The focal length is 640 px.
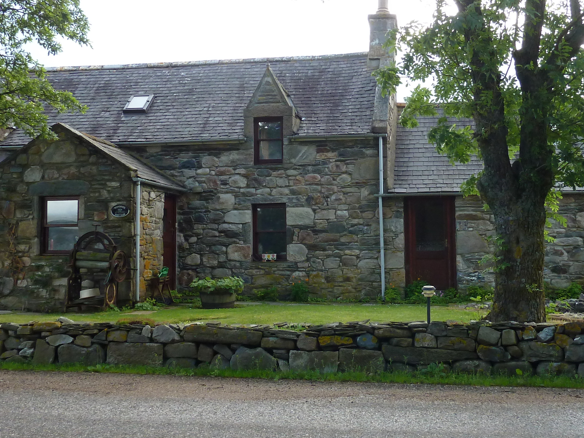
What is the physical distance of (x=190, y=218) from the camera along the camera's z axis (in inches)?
731

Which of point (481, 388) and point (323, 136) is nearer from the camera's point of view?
point (481, 388)

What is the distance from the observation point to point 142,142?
733 inches

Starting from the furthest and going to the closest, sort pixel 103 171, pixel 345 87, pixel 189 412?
1. pixel 345 87
2. pixel 103 171
3. pixel 189 412

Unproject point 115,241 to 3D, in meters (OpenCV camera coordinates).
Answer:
(-4.20, 0.53, 15.63)

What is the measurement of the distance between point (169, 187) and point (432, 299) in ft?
24.9

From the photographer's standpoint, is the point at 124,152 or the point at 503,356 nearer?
the point at 503,356

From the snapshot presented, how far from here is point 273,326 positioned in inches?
375

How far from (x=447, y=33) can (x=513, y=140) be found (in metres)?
2.49

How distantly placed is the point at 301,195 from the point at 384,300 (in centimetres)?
372

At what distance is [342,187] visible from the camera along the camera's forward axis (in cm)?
1785

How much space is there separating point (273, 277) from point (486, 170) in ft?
29.9

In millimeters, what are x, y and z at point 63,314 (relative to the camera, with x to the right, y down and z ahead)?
(-5167, 2155, 14945)

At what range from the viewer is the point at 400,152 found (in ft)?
63.5

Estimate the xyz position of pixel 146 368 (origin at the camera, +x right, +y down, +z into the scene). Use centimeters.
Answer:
(-203, 209, 918)

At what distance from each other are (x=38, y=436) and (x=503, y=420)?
4.48 metres

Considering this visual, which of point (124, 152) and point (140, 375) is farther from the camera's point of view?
point (124, 152)

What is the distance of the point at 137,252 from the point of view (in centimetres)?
1565

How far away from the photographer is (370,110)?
18.2 metres

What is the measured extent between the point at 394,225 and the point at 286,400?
422 inches

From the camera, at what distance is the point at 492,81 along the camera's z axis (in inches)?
376

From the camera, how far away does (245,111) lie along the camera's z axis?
18.5m

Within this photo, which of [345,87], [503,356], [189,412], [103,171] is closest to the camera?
[189,412]
